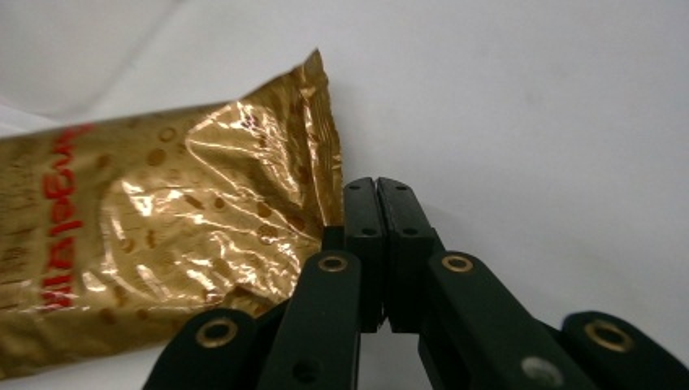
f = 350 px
Relative to the camera, the packet seen at (164, 236) sits at a depth of 4.2 inches.
The distance of the spot at (384, 333) from the packet seen at (164, 236) is about 2.9 inches.
A straight line from the spot at (535, 93) to the spot at (31, 124) would be 8.7 inches long.
The spot at (246, 264) appears at a camera distance of 4.1 inches.
The spot at (203, 44) has a depth from the camera of 6.9 inches.
